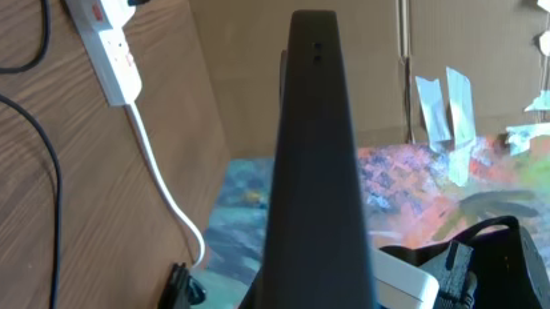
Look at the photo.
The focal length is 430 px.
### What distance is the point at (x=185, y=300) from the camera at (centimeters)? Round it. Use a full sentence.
The distance between the lens and the point at (x=185, y=300) is 69 cm.

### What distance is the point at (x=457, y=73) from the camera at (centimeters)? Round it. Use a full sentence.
The distance between the lens and the point at (x=457, y=73) is 93 cm.

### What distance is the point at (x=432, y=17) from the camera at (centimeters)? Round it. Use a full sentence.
The distance between the lens and the point at (x=432, y=17) is 87 cm.

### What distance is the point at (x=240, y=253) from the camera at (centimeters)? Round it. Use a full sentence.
The distance between the lens and the point at (x=240, y=253) is 129 cm.

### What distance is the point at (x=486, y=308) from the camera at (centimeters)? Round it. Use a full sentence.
The distance between the lens and the point at (x=486, y=308) is 25 cm.

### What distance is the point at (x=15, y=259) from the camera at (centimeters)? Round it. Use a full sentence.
The distance between the lens and the point at (x=15, y=259) is 41 cm.

